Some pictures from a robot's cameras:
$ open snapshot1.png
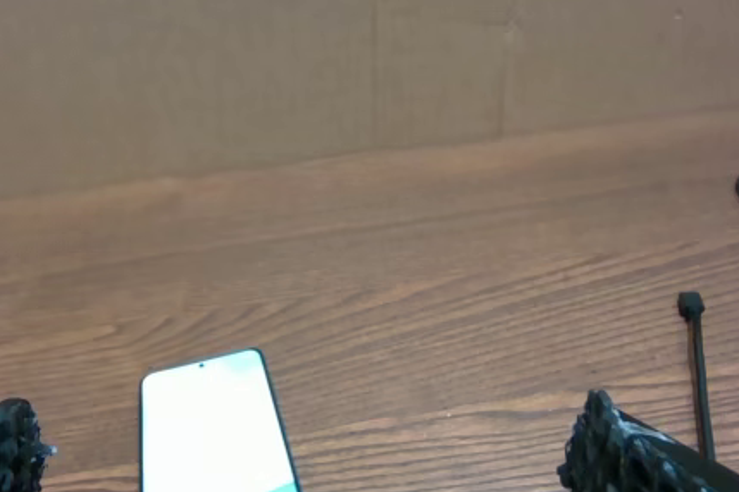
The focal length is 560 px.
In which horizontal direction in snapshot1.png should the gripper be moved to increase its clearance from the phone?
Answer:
right
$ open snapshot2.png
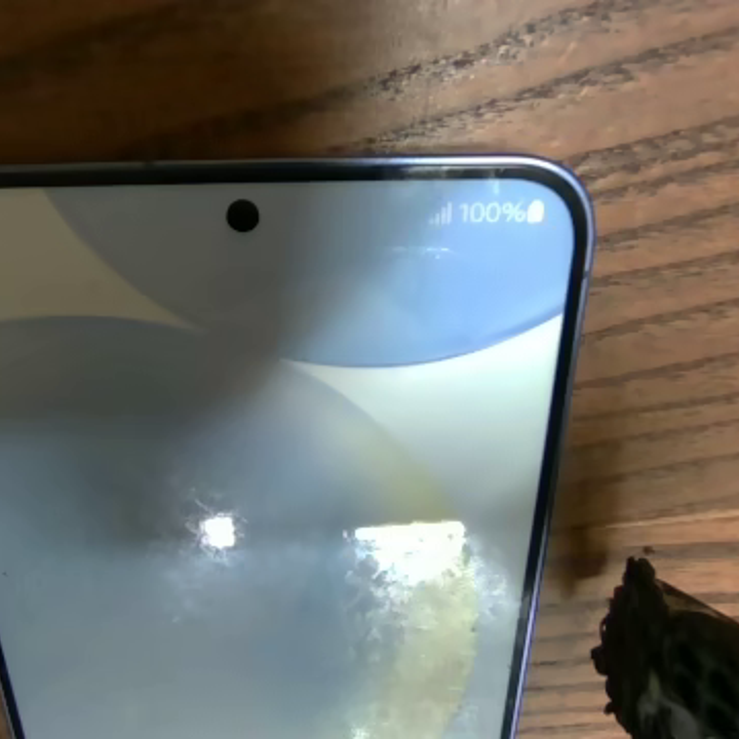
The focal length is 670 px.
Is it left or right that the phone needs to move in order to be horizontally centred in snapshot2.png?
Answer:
right
